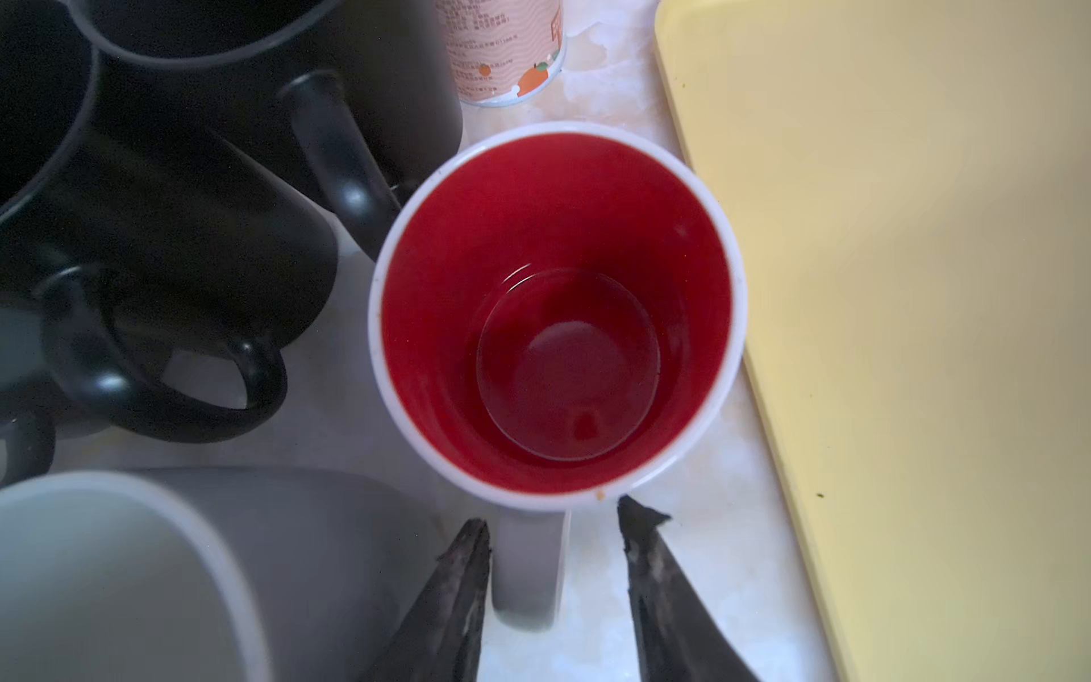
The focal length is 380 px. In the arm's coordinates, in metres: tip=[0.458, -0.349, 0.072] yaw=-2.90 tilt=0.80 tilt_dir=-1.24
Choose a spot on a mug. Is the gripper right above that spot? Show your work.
Mug: at (267, 612)
Where the gripper would land: (562, 517)
Error right in the image: about -0.039 m
Error up in the image: about -0.002 m
Image right, in the arm's axes = (cos(yaw), sin(yaw)) = (cos(-2.90), sin(-2.90)) = (-0.971, -0.239)
Image up, in the arm's axes = (-sin(yaw), cos(yaw)) = (0.239, -0.971)
Move = error right * image right + error up * image up = -0.039 * (-0.971, -0.239) + (-0.002) * (0.239, -0.971) = (0.037, 0.011) m
Target = tip + move = (0.458, -0.349) + (0.037, 0.011) = (0.495, -0.338) m
Distance to move = sqrt(0.037^2 + 0.011^2) = 0.039 m
Lined up (within 0.02 m)? 0.039 >= 0.02, so no
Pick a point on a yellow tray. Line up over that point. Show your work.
Yellow tray: at (884, 129)
Where the gripper would land: (562, 517)
Error right in the image: about 0.151 m
Error up in the image: about 0.150 m
Image right, in the arm's axes = (cos(yaw), sin(yaw)) = (cos(-2.90), sin(-2.90)) = (-0.971, -0.239)
Image up, in the arm's axes = (-sin(yaw), cos(yaw)) = (0.239, -0.971)
Move = error right * image right + error up * image up = 0.151 * (-0.971, -0.239) + 0.150 * (0.239, -0.971) = (-0.111, -0.182) m
Target = tip + move = (0.458, -0.349) + (-0.111, -0.182) = (0.347, -0.531) m
Distance to move = sqrt((-0.111)^2 + (-0.182)^2) = 0.213 m
Lined up to begin with (within 0.02 m)? 0.213 >= 0.02, so no
